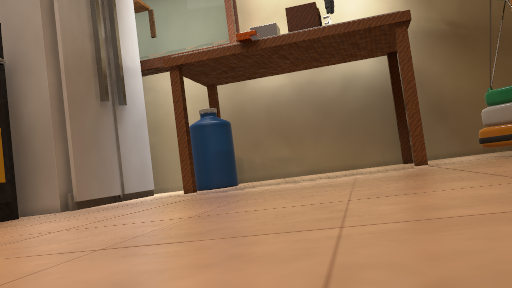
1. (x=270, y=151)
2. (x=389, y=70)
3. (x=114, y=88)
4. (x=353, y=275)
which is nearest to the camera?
(x=353, y=275)

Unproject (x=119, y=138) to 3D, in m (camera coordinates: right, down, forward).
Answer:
(-0.777, -0.031, 2.460)

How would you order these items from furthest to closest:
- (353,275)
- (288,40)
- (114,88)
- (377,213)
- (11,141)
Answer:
(114,88), (288,40), (11,141), (377,213), (353,275)

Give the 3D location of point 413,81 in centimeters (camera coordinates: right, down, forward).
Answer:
(75.8, -30.1, 208.2)

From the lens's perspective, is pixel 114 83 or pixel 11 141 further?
pixel 114 83

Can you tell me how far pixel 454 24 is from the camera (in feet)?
8.941

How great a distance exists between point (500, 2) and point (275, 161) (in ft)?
5.650

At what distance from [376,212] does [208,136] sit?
1.935 m

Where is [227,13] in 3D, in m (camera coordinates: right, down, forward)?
(-0.184, -0.844, 2.796)

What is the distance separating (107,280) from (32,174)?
1.903 m

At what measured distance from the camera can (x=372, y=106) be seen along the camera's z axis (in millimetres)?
2829

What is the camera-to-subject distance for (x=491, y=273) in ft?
0.850

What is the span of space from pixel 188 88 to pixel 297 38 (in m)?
1.178

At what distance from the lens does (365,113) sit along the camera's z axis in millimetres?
2838

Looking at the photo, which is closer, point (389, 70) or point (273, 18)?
point (389, 70)

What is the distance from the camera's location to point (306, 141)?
292.4cm

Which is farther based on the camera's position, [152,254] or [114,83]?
[114,83]

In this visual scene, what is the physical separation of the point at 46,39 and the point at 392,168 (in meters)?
1.816

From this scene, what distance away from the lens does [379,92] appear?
2.821m

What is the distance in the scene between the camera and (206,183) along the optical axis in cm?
247.2

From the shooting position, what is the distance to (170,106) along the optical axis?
3.166m

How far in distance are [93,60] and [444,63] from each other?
2.104 m

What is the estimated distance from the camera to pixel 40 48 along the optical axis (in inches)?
80.80
